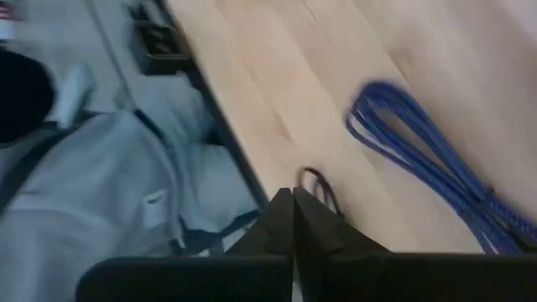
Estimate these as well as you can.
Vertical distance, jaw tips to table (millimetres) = 94
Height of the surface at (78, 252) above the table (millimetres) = 93
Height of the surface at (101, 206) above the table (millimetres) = 41
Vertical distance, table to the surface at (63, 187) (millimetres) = 84
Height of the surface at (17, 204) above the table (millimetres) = 145
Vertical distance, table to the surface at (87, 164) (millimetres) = 38
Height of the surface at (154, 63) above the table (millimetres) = 42
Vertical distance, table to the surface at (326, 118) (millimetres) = 0
